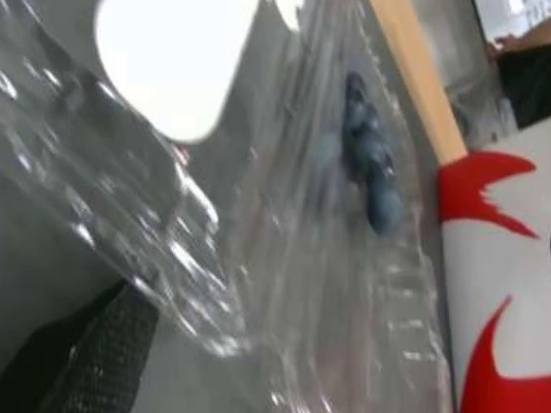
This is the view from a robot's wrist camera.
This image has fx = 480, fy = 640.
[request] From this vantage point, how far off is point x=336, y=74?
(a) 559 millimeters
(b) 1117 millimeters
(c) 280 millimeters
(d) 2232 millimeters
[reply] (c) 280 millimeters
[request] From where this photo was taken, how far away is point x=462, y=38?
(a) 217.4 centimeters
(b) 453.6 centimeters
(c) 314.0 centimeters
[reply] (c) 314.0 centimeters
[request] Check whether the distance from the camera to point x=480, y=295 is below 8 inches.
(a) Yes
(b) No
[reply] (b) No
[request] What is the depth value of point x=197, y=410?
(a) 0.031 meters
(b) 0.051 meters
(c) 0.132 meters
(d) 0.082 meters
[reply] (c) 0.132 meters
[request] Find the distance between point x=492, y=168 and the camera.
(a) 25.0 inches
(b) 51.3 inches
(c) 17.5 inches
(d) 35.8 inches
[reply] (c) 17.5 inches
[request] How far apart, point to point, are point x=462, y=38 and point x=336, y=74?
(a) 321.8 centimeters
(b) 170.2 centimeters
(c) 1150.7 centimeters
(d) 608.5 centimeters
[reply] (a) 321.8 centimeters
